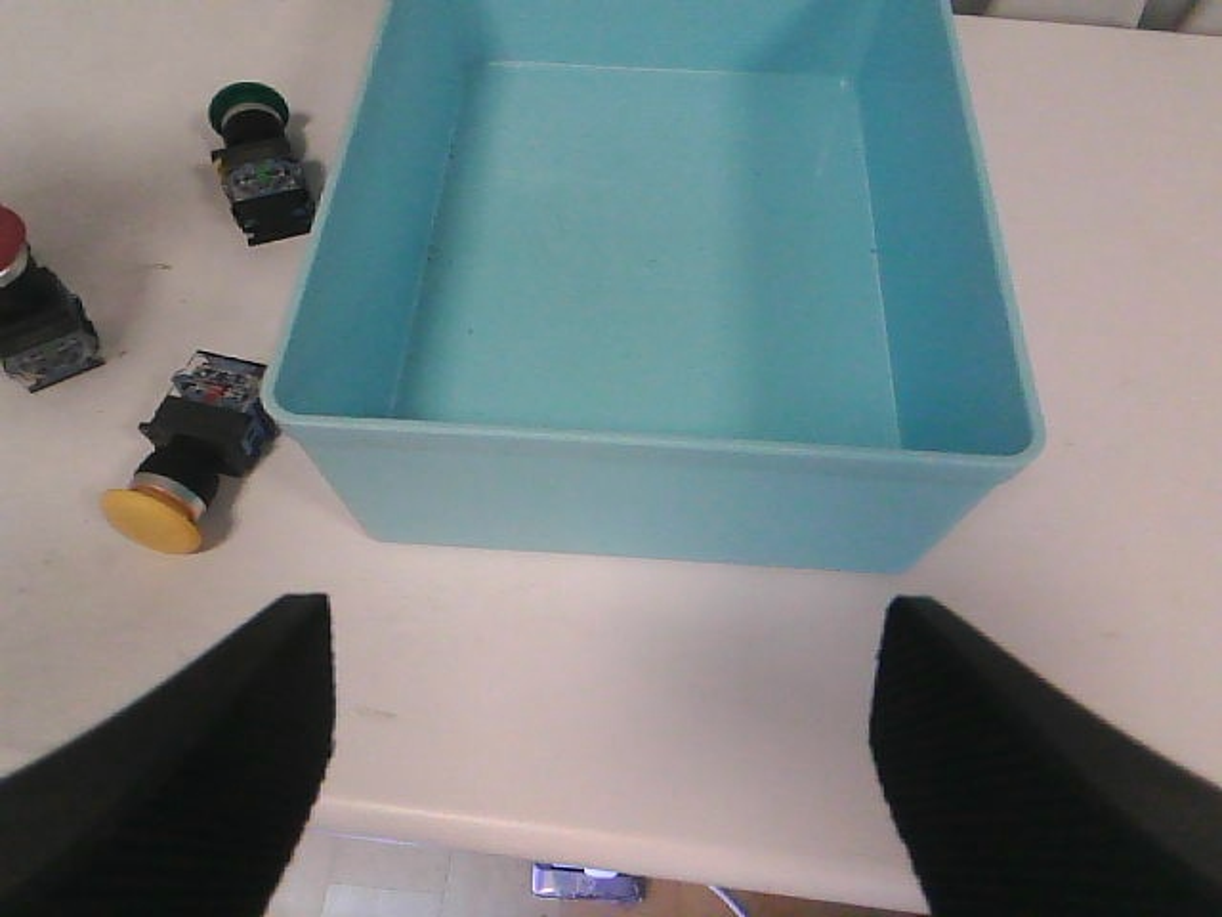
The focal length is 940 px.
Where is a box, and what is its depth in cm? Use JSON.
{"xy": [655, 287], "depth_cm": 44.2}
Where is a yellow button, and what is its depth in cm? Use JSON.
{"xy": [146, 516], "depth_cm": 35.1}
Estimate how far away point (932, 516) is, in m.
0.32
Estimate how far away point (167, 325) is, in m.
0.43
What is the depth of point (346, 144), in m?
0.35
